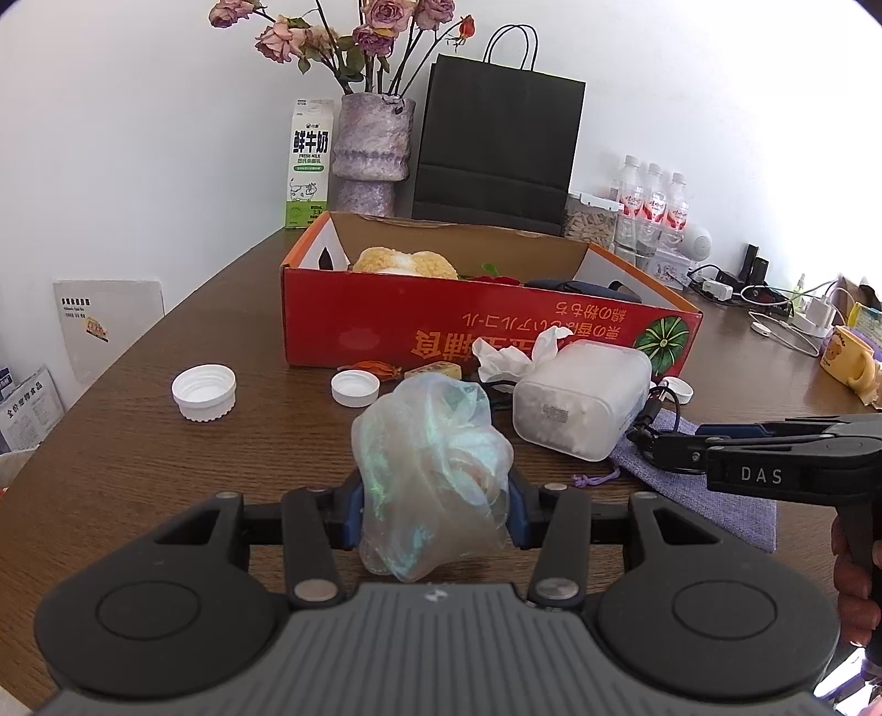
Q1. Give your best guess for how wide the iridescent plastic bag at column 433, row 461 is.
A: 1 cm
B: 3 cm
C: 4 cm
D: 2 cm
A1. C

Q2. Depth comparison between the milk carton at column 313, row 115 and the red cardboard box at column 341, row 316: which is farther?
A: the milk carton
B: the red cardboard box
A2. A

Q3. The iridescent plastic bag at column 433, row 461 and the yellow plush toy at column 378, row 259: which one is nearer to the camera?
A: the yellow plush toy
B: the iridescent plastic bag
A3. B

